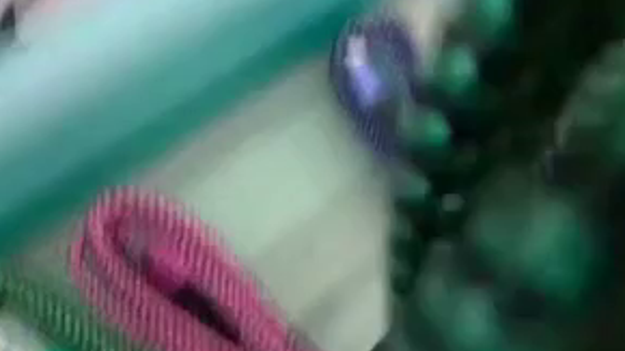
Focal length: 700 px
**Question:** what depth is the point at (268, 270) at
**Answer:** 0.183 meters

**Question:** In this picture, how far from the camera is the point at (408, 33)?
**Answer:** 0.195 meters

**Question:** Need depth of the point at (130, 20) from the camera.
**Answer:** 0.150 meters

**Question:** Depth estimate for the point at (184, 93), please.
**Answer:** 0.178 meters

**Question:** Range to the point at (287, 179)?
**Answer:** 0.192 meters

